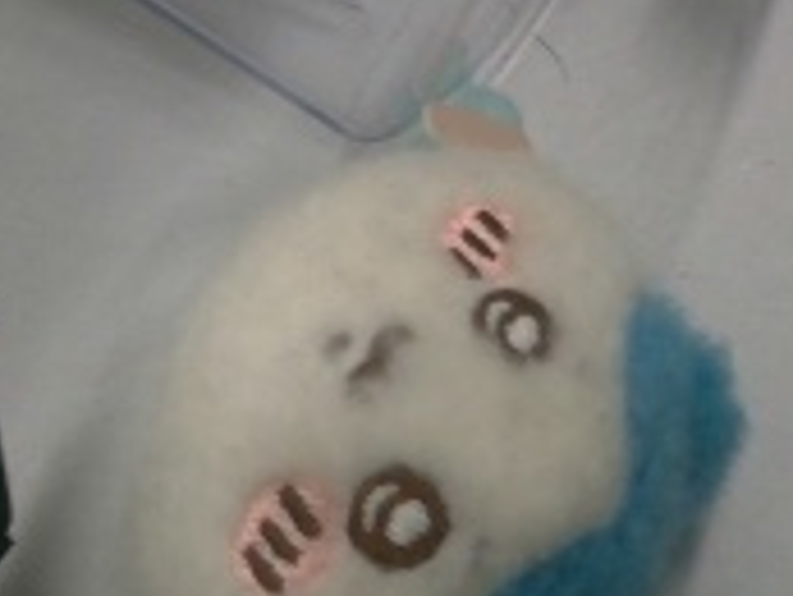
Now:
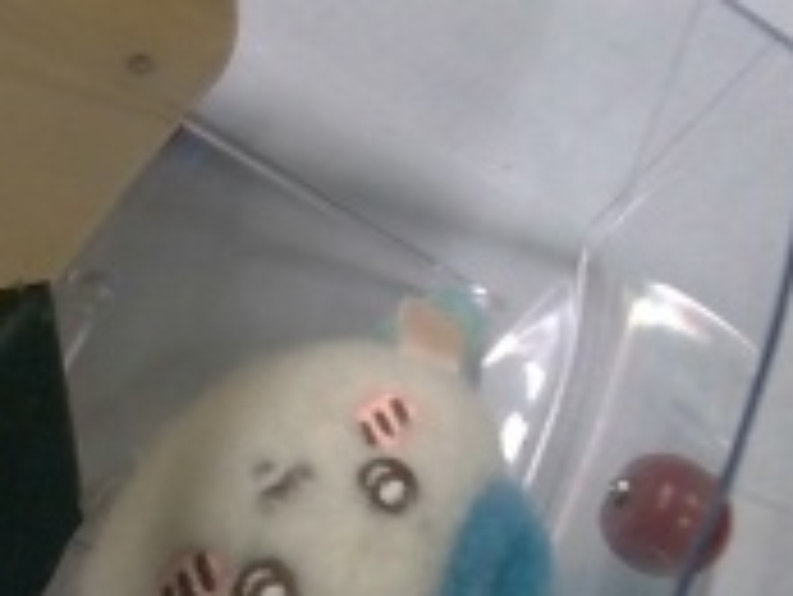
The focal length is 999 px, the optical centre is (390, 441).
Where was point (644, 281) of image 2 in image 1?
out of view
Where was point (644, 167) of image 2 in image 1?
out of view
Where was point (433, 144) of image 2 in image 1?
out of view
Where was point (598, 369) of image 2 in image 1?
out of view
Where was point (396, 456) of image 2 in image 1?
moved
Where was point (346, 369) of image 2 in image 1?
moved
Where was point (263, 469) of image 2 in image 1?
moved
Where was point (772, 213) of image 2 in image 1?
out of view
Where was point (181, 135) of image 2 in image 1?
out of view
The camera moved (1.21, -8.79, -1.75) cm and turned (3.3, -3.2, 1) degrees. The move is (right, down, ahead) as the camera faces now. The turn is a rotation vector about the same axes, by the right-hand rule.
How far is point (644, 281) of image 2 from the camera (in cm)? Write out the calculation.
Same point in image 1: out of view, so can't triangulate
Depth by eye ≈ 19.2 cm
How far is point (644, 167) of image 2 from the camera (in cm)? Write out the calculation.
Same point in image 1: out of view, so can't triangulate
Depth by eye ≈ 20.3 cm
